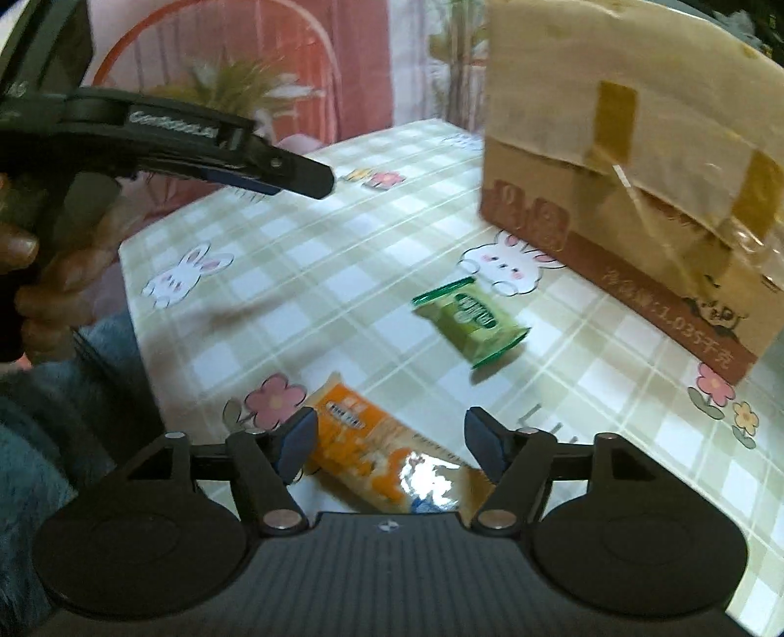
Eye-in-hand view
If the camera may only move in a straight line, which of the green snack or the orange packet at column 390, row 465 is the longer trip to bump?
the green snack
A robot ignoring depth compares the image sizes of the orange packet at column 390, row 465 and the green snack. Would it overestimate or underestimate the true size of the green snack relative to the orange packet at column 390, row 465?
underestimate
